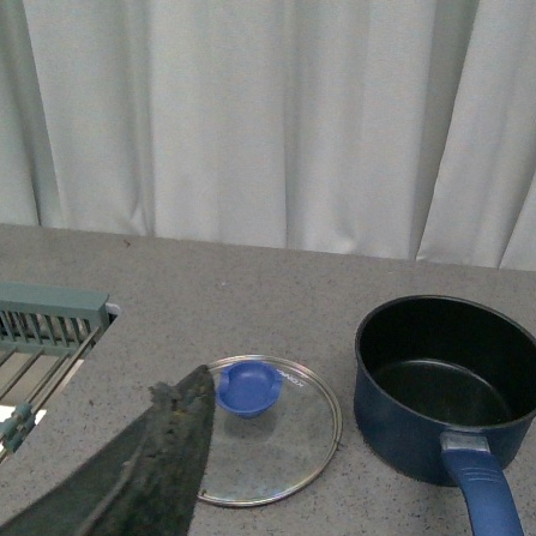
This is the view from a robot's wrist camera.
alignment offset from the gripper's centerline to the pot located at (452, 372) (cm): 12.3 right, then 25.7 down
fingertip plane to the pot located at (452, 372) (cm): 31.9
